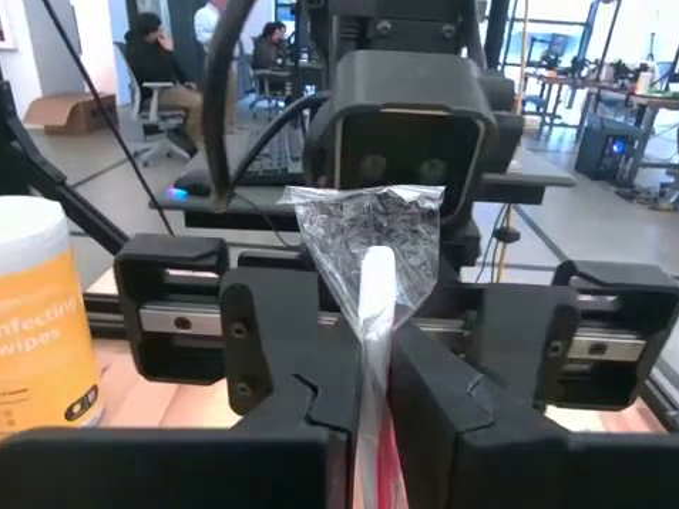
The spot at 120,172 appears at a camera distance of 13.2 ft.
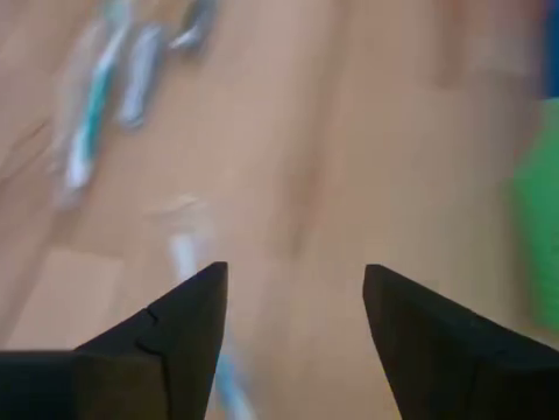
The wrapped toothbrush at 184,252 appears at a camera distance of 0.7 ft.
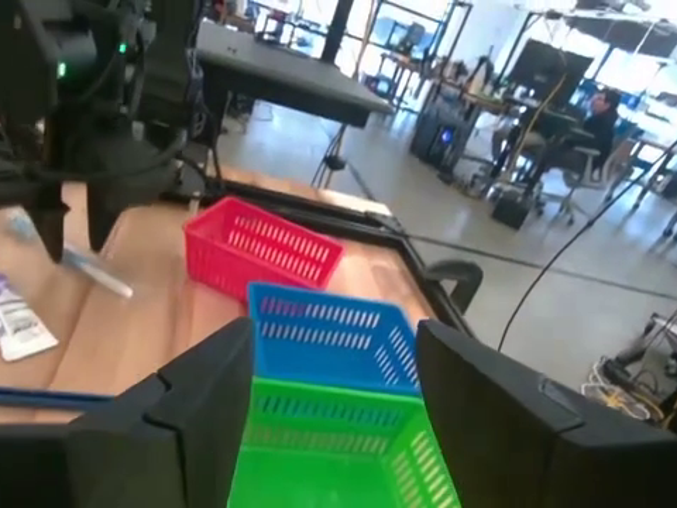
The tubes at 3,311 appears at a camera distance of 1.1 ft.
